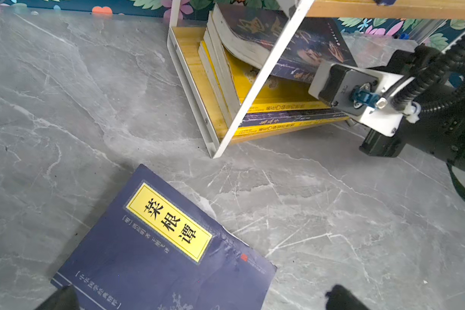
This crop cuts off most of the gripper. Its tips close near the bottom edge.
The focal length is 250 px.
Input: Estimate the straight-line distance from the gripper tips to the navy book @ (171, 282).
Output: 6.7 inches
Input: For alignment with the yellow label @ (166, 219), what lateral step should the arm take?
Output: left: 1.4 inches
Input: Is the gripper going to be short of the yellow label @ (166, 219) even after moving 3 inches in the direction it points? Yes or no?
Output: yes
